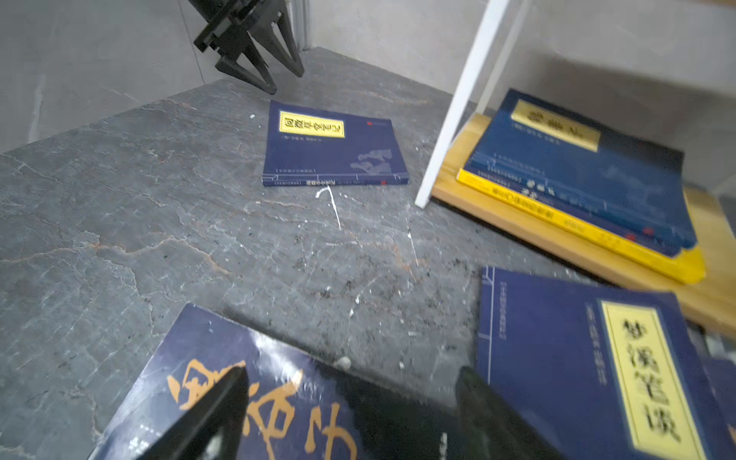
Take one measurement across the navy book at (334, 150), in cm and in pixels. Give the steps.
True span ≈ 18.5 cm
Endpoints: (266, 143), (402, 158)
Span in pixels = √((402 - 266)² + (158 - 143)²) = 137 px
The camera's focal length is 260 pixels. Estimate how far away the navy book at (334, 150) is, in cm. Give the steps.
Distance from the camera = focal length × true span / span in pixels = 260 × 18.5 / 137 = 35.1 cm
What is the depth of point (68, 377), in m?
0.182
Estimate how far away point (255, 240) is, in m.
0.267
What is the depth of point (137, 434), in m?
0.151
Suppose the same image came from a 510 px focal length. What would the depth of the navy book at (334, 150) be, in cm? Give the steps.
Distance from the camera = focal length × true span / span in pixels = 510 × 18.5 / 137 = 68.9 cm
